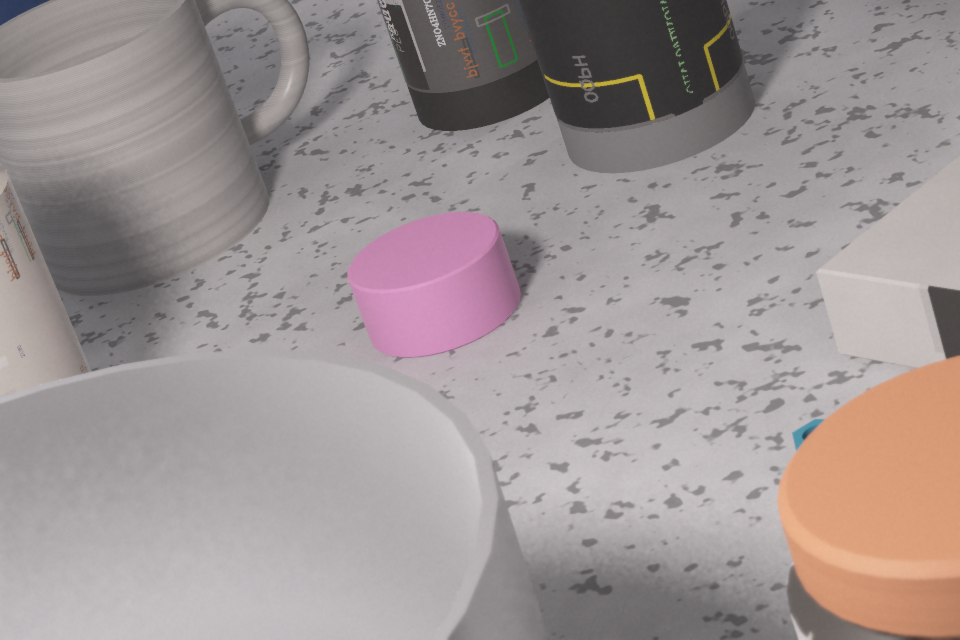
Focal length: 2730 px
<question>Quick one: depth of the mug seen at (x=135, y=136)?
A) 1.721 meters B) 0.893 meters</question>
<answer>B)</answer>
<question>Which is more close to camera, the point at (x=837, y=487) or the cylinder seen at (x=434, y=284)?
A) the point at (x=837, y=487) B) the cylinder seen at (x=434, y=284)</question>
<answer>A)</answer>
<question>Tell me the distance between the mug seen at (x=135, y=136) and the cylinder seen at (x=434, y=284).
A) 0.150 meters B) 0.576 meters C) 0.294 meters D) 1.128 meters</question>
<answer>A)</answer>
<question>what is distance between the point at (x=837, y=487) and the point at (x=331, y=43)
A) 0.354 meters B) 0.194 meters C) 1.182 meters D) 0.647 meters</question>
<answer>D)</answer>
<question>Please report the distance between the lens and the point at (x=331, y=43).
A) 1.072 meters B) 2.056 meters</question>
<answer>A)</answer>
